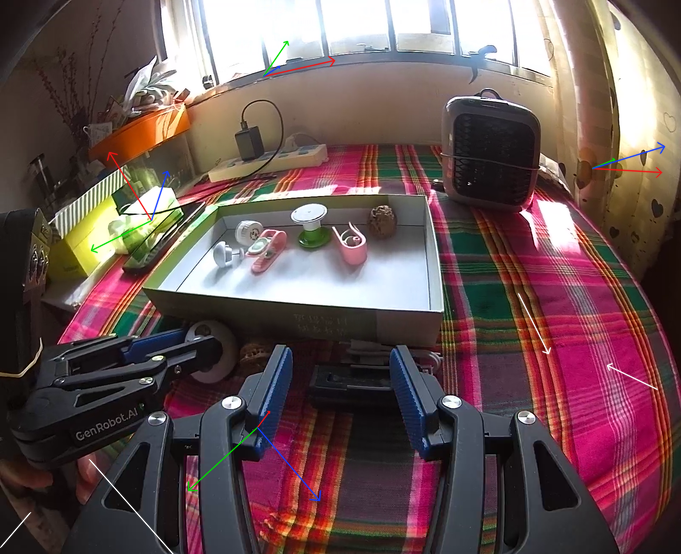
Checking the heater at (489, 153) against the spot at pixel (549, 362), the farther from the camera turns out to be the heater at (489, 153).
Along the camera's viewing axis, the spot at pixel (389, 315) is 14.0cm out.
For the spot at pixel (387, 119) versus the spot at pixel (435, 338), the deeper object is the spot at pixel (387, 119).
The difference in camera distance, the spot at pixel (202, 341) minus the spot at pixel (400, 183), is -18.9cm.
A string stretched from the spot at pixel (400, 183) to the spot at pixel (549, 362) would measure 28.4cm.
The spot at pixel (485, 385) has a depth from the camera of 13.3cm.
